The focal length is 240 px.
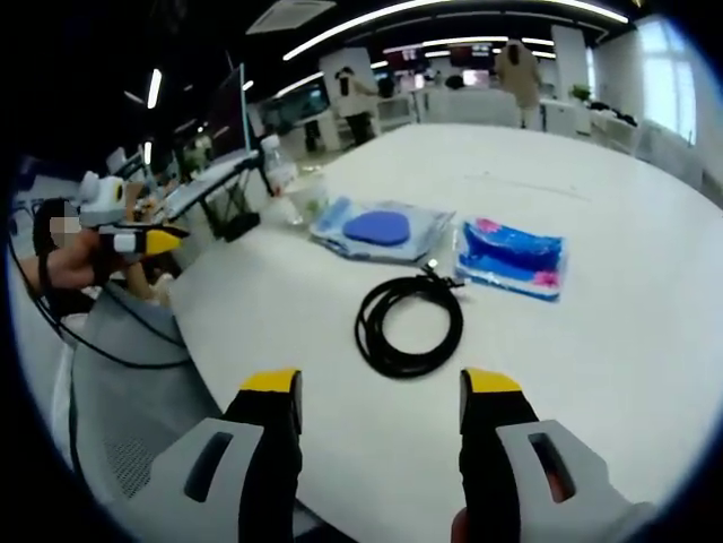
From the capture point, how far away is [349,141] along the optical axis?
3.623 meters

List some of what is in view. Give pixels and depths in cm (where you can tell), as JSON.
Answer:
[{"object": "pouch", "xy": [381, 230], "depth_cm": 34.0}, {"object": "table", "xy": [542, 171], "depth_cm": 41.2}, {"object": "cable", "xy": [409, 326]}]

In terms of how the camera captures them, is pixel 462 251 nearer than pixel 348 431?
No

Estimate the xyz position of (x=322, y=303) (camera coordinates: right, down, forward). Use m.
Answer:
(-0.059, 0.044, 0.273)

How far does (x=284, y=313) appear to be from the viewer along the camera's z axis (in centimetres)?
27.5

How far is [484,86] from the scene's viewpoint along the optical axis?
7.434 feet

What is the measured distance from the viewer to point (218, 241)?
1.664ft

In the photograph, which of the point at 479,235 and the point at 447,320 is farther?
the point at 479,235

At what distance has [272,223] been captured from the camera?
1.581 ft

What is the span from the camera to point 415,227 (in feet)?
1.077

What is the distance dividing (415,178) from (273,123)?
469.9 cm

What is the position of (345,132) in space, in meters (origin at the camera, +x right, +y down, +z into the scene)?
(-0.472, -2.221, 3.558)

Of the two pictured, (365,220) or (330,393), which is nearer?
(330,393)

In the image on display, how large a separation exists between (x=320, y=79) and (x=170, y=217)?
15.036 ft

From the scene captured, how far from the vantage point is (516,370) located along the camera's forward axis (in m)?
0.162

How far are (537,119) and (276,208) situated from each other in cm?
297.2

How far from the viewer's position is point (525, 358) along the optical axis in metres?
0.167

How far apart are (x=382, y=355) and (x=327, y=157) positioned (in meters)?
3.924
